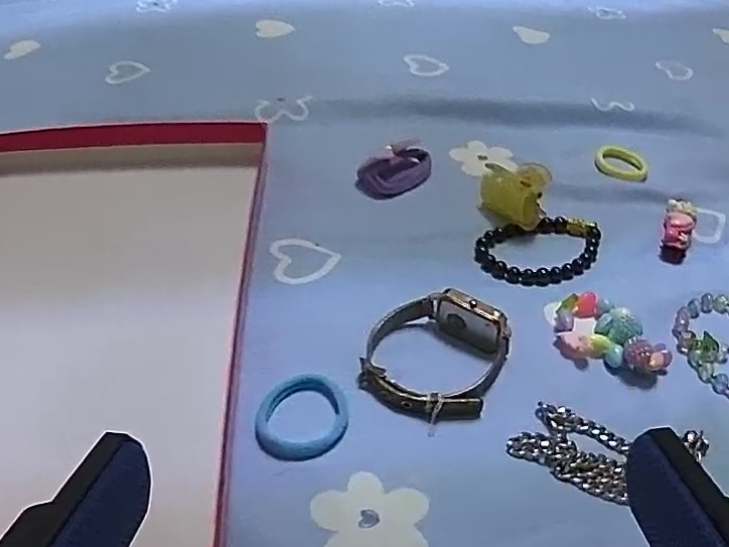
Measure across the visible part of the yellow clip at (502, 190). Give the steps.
True span ~ 3.7 cm
Opposite edges: (479, 186), (542, 199)
Span in pixels = sqrt((542 - 479)**2 + (199 - 186)**2) = 64 px
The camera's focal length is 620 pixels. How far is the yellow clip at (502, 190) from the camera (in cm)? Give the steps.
Distance from the camera = focal length * true span / span in pixels = 620 * 3.7 / 64 = 35.8 cm
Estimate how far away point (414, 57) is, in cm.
50.4
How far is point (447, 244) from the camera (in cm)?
33.9
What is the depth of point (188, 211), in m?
0.342
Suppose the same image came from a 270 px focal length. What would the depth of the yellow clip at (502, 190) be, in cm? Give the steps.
Distance from the camera = focal length * true span / span in pixels = 270 * 3.7 / 64 = 15.6 cm
